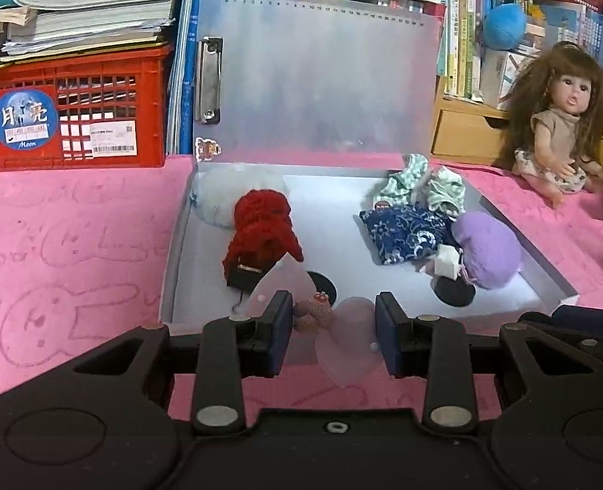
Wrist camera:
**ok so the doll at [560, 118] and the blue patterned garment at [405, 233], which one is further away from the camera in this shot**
the doll

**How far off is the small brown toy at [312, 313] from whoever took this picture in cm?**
15.4 cm

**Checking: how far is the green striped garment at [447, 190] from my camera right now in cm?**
35.0 cm

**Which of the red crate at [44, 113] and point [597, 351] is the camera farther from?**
the red crate at [44, 113]

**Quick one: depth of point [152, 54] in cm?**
38.0 cm

